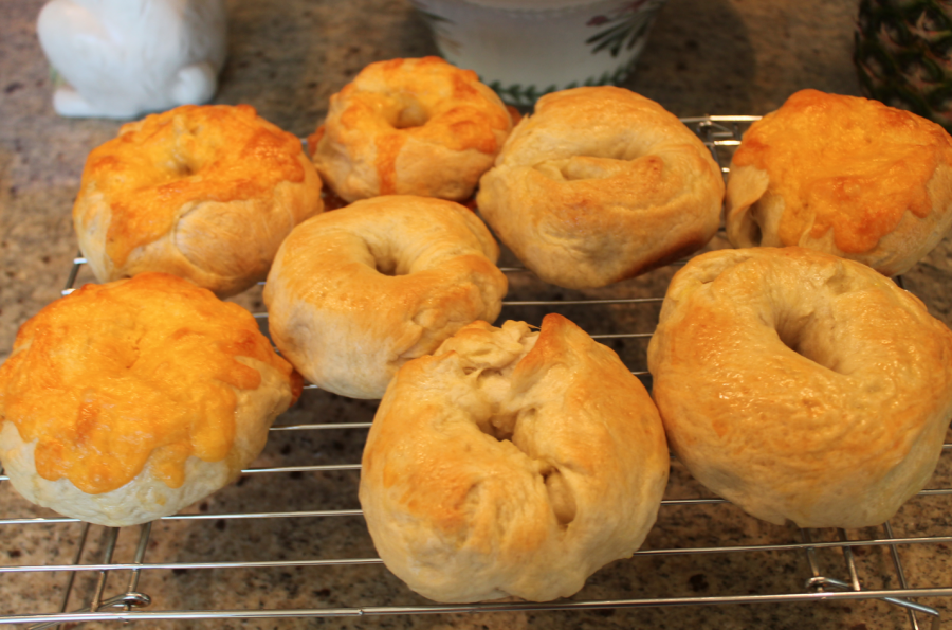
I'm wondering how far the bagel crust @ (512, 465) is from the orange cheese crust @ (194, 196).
0.181 meters
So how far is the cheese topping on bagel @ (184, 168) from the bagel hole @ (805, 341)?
0.279 meters
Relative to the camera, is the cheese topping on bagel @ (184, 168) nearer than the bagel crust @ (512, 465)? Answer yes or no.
No
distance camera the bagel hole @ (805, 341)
0.358 meters
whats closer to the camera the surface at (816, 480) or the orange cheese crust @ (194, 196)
The surface at (816, 480)
